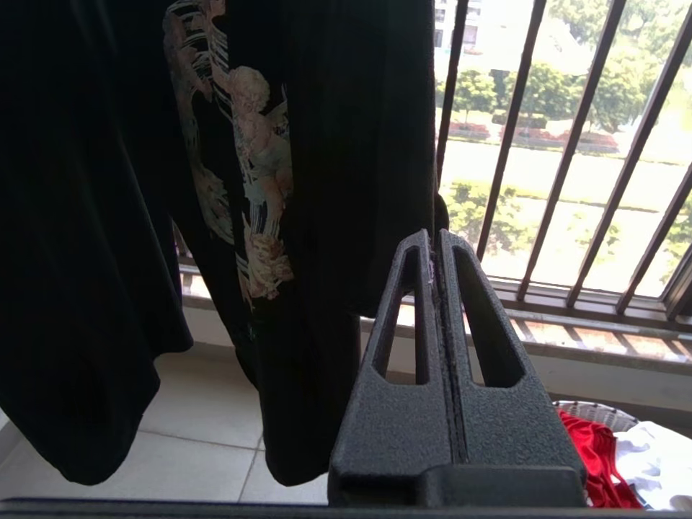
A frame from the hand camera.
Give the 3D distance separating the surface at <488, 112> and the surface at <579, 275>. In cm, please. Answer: 45.7 centimetres
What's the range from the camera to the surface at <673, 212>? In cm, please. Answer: 93.9 centimetres
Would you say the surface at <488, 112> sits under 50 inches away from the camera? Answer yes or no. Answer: yes
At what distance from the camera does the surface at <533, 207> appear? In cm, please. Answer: 102.7 centimetres
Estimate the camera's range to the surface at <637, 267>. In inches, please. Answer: 41.5 inches
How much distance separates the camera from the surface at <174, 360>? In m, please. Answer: 1.388 metres
